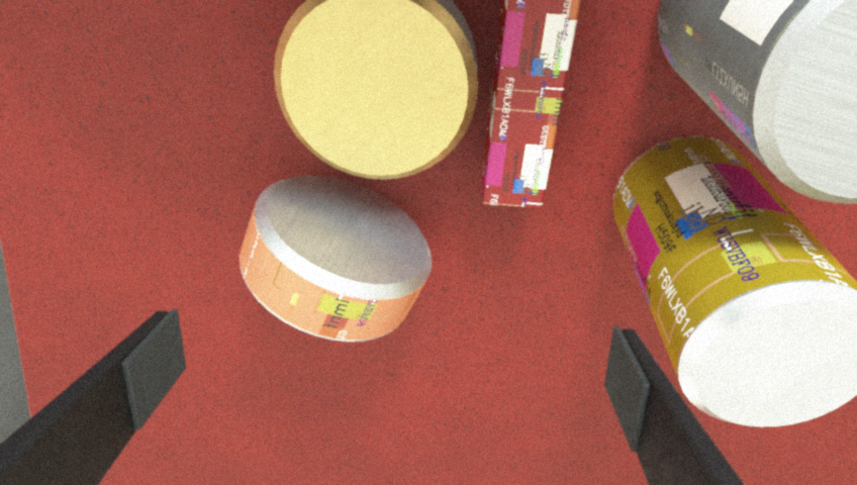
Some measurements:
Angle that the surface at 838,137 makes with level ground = 0 degrees
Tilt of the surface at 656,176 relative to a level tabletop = 90 degrees
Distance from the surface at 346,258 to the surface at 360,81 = 0.073 m
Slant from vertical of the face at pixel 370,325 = 57 degrees
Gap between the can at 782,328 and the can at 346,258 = 0.091 m
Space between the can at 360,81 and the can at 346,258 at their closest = 0.018 m
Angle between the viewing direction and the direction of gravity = 33 degrees
